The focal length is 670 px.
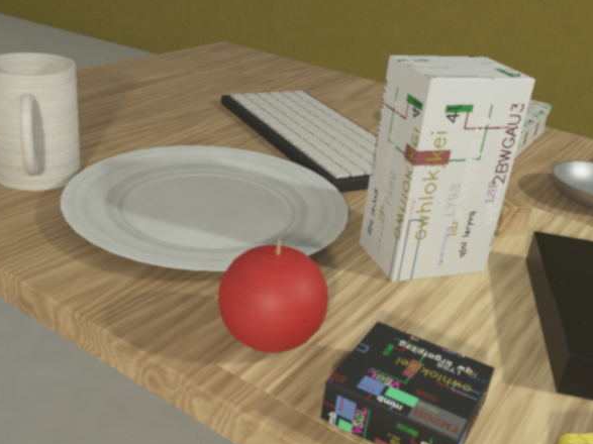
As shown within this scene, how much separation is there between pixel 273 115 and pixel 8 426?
0.763 m

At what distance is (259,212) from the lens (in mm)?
633

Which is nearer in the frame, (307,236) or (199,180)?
(307,236)

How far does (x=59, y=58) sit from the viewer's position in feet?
2.135

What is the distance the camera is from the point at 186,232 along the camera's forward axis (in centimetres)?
58.4

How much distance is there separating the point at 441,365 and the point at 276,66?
32.29 inches

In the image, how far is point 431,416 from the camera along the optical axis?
37.2 centimetres

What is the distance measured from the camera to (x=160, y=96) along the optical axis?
93.1 centimetres

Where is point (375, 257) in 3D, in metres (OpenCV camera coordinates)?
(0.067, 0.031, 0.576)

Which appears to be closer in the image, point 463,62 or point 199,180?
point 463,62

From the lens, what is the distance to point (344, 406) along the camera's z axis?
38.9 centimetres

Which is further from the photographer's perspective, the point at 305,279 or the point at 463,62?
the point at 463,62

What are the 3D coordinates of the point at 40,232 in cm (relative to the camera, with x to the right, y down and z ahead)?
(-21.5, 0.9, 56.7)

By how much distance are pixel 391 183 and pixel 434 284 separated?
0.092 meters

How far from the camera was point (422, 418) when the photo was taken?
0.370 m

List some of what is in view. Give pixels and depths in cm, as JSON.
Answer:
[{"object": "box", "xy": [441, 163], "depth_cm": 51.2}, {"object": "keyboard", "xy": [309, 134], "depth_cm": 80.2}, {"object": "mug", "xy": [44, 112], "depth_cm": 60.7}]

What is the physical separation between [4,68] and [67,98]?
0.254ft

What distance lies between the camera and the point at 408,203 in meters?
0.519
